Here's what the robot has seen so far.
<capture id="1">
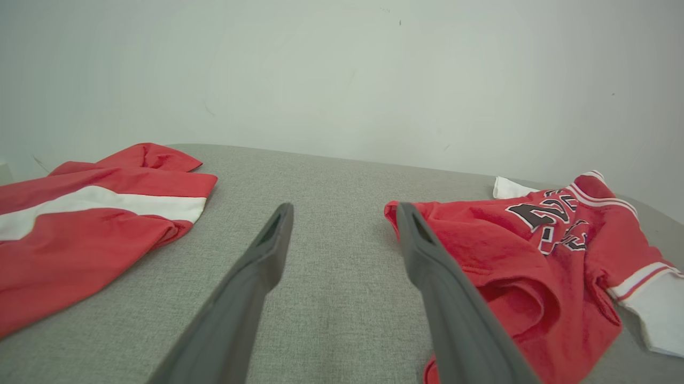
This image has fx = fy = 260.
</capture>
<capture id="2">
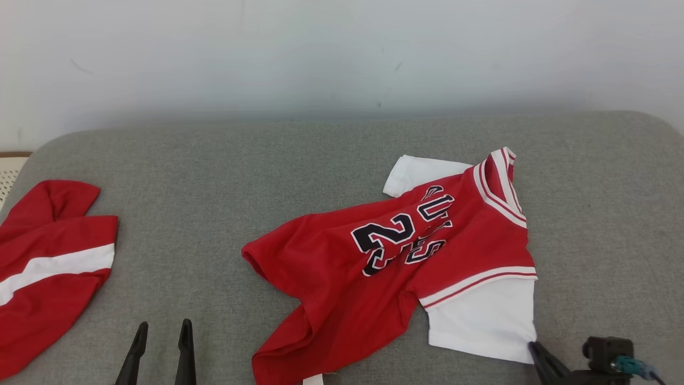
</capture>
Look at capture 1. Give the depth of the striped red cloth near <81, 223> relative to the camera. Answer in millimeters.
around 191mm
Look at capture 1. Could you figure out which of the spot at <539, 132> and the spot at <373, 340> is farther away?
the spot at <539, 132>
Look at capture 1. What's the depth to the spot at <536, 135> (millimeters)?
around 610mm
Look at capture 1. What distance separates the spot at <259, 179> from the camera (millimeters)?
around 330mm
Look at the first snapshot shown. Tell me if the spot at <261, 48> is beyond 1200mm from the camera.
no
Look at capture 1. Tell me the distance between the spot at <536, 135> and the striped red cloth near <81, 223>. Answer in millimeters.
around 798mm
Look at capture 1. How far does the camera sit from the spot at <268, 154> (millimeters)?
around 412mm
